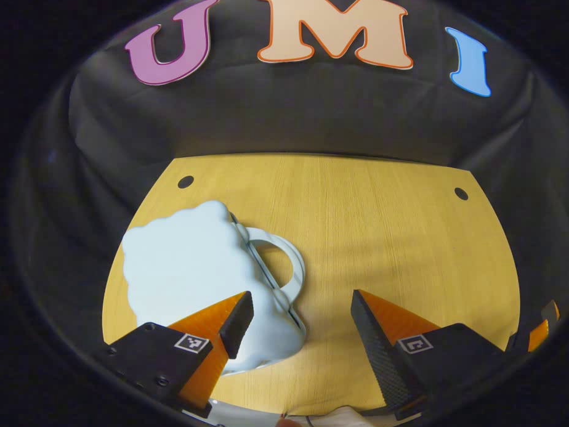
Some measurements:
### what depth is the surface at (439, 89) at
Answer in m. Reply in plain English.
The z-distance from the camera to the surface at (439, 89) is 0.222 m.

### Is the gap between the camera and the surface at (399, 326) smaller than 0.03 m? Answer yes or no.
No.

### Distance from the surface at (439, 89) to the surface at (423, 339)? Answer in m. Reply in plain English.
The surface at (439, 89) lies at a distance from the surface at (423, 339) of about 0.461 m.

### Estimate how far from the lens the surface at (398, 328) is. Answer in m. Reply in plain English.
The distance from the camera to the surface at (398, 328) is 0.070 m.

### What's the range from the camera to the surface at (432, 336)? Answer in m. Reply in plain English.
From the viewpoint of this photo, the surface at (432, 336) is 0.051 m away.

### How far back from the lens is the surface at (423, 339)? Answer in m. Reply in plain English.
The estimated depth of the surface at (423, 339) from the camera is 0.052 m.

